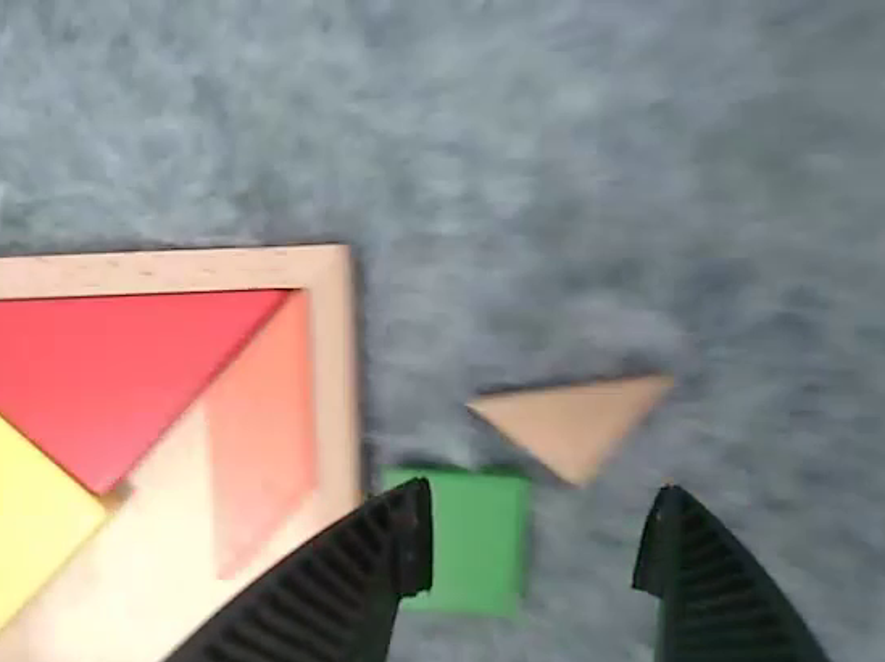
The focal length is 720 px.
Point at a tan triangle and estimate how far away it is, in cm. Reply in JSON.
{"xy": [573, 421], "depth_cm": 17.5}
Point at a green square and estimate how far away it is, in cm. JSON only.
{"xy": [468, 540], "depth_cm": 17.8}
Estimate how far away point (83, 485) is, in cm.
17.7
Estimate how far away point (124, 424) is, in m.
0.17
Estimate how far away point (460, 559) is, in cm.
17.9
